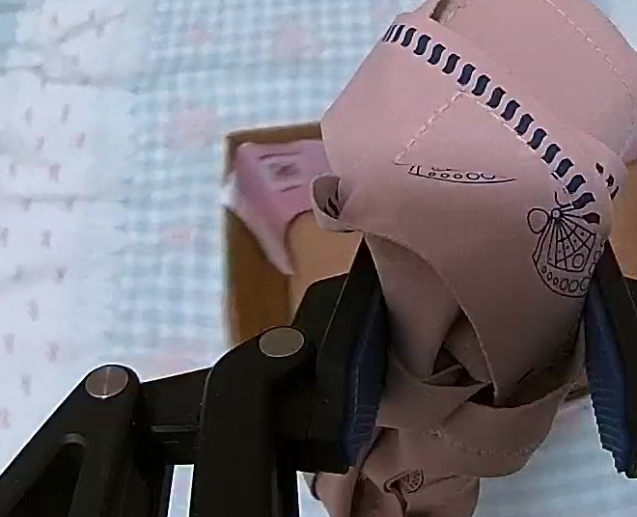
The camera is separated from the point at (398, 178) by 92 mm.
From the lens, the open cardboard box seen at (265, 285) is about 378 mm away.
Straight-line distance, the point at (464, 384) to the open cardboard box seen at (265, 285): 282 mm.
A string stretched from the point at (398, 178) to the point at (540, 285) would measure 29 mm.
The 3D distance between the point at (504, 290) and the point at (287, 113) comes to 418 mm.
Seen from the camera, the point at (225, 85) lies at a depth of 505 mm.
